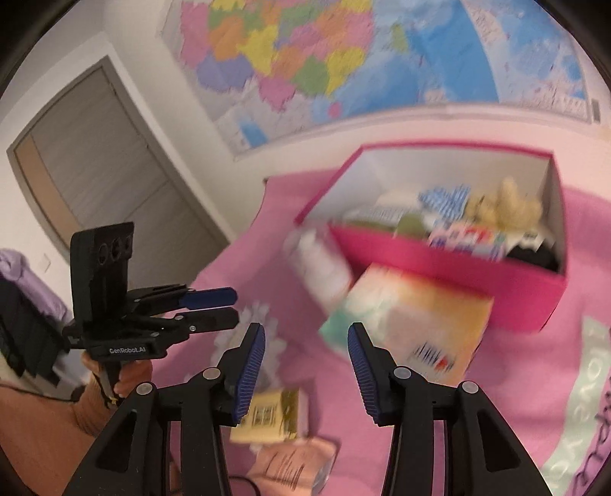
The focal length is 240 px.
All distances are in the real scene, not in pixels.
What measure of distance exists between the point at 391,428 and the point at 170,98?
3.974ft

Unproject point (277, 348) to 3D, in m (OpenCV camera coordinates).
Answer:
(-0.036, 0.100, 0.274)

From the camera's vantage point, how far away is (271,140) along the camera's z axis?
530mm

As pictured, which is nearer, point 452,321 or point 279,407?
point 452,321

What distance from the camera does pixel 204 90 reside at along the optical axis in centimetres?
51.9

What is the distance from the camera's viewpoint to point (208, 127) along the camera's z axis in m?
0.68

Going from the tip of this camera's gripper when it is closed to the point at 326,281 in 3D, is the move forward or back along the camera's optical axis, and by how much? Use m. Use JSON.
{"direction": "forward", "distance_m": 0.084}

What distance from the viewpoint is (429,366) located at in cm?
13.2

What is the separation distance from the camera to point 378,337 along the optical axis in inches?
6.55

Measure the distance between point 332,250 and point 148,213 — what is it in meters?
1.38

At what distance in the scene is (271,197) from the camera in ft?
2.00

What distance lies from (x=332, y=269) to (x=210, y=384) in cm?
15.7

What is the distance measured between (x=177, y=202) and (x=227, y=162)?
0.66 m

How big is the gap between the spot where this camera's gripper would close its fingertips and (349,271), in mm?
108

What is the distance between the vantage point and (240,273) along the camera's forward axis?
0.44m

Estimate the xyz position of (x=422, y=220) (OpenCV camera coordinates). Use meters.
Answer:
(0.105, -0.043, 0.194)

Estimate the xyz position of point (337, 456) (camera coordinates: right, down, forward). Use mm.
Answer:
(26, 164, 154)

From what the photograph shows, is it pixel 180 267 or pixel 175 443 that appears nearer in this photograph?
pixel 175 443

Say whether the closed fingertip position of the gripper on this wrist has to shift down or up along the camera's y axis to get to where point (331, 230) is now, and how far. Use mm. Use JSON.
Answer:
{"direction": "up", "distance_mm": 73}

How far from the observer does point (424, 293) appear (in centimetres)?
17.4

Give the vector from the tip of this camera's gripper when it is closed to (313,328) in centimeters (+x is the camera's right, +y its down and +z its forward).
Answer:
(0.6, 3.5, 14.3)

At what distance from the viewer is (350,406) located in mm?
186

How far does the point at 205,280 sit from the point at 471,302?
49.6 centimetres

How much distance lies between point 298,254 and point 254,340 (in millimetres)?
116

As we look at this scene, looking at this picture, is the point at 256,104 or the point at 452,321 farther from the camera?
the point at 256,104

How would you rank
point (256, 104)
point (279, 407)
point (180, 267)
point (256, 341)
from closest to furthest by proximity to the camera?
point (256, 341) < point (279, 407) < point (256, 104) < point (180, 267)

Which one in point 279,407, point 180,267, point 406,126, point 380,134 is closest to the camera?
point 279,407
